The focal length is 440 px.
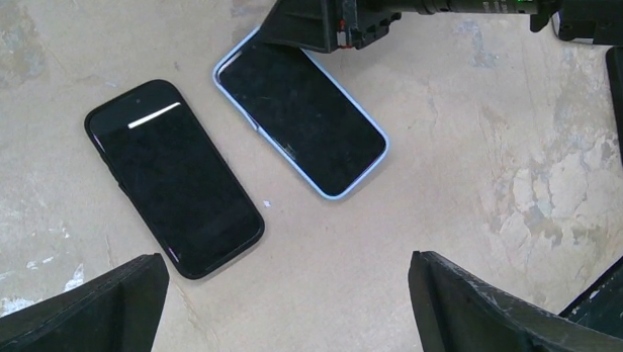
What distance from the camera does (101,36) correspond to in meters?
0.352

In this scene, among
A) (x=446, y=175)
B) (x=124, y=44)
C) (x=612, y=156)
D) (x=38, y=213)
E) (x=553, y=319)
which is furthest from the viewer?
(x=612, y=156)

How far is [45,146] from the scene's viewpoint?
324 millimetres

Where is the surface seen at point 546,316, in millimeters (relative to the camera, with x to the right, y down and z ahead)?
(49, 29, 88)

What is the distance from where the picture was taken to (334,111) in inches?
14.84

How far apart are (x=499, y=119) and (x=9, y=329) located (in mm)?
438

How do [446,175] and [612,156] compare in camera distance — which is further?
[612,156]

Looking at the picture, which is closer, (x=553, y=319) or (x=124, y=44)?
(x=553, y=319)

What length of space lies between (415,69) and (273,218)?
201mm

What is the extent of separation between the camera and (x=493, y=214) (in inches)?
16.09

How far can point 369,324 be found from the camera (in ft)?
1.169

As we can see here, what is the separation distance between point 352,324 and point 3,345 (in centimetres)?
30.9

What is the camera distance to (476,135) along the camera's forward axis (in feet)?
1.390

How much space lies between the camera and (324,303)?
351mm

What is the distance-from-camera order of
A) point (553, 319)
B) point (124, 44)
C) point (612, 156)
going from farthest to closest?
1. point (612, 156)
2. point (124, 44)
3. point (553, 319)

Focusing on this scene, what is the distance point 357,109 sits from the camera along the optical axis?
0.382 metres

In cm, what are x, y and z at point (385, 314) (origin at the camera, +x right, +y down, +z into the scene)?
(6.2, 11.6, 36.2)

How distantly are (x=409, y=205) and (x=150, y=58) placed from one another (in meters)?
0.254

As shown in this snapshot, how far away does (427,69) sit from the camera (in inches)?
16.73

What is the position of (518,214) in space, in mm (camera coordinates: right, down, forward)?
(199, 38, 416)

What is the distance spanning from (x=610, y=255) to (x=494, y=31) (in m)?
0.258

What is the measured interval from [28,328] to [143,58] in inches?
12.37

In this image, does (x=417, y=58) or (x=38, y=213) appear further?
(x=417, y=58)
